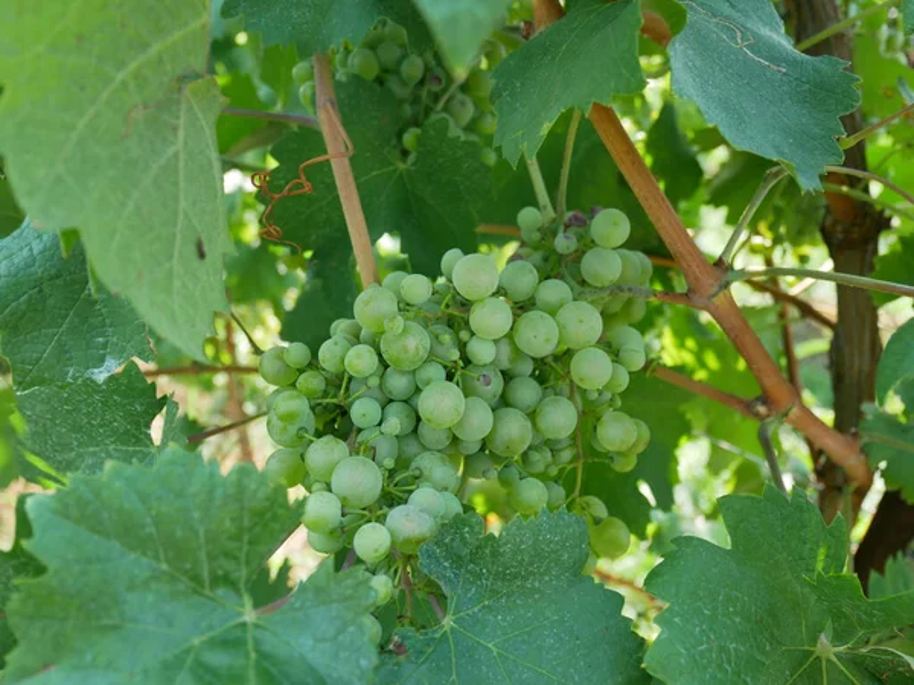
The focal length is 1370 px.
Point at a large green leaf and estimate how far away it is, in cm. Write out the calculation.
Pixel: (92, 422)
Edges: (28, 431), (160, 410)
Apparent size = √((160 − 28)² + (431 − 410)²) = 134 px
True size ≈ 4.2 cm
Distance = focal length × true size / apparent size = 1370 × 4.2 / 134 = 42.9 cm
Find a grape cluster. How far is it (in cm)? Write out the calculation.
Pixel: (463, 393)
Edges: (284, 484), (649, 274)
Apparent size = √((649 − 284)² + (484 − 274)²) = 421 px
True size ≈ 12.6 cm
Distance = focal length × true size / apparent size = 1370 × 12.6 / 421 = 41.0 cm
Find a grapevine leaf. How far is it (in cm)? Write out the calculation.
Pixel: (386, 181)
Edges: (273, 156), (486, 198)
Apparent size = √((486 − 273)² + (198 − 156)²) = 217 px
True size ≈ 8.4 cm
Distance = focal length × true size / apparent size = 1370 × 8.4 / 217 = 53.0 cm
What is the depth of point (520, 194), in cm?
60.1
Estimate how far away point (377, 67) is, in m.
0.525
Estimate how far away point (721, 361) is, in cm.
67.4
